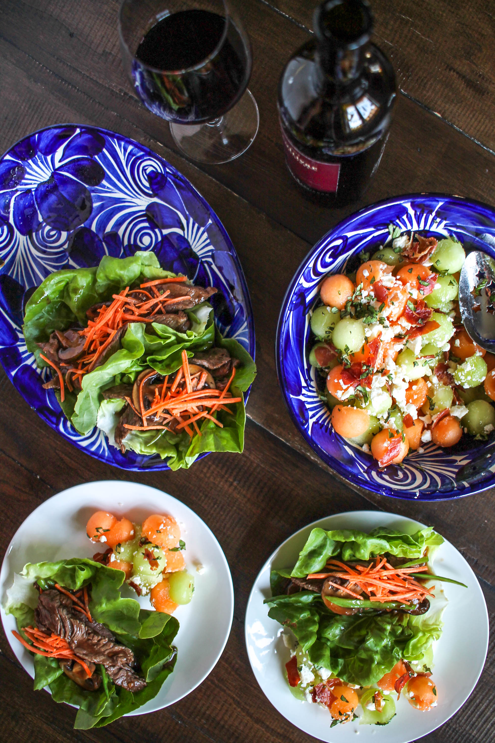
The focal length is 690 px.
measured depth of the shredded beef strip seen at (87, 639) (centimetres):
59
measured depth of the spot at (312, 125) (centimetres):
45
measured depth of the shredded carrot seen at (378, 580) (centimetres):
56
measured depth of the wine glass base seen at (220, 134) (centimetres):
58
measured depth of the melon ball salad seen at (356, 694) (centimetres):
59
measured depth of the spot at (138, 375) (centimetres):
55
